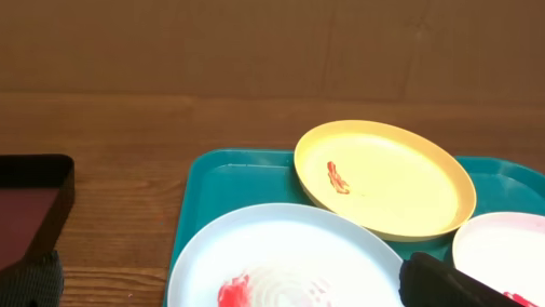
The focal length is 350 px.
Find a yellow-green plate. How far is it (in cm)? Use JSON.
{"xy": [379, 175], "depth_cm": 40.3}
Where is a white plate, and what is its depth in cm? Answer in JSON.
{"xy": [283, 267], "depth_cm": 29.5}
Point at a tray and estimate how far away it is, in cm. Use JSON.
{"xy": [240, 178], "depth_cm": 40.6}
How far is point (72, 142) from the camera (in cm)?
47.3
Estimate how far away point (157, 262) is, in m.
0.303
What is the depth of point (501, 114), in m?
0.586
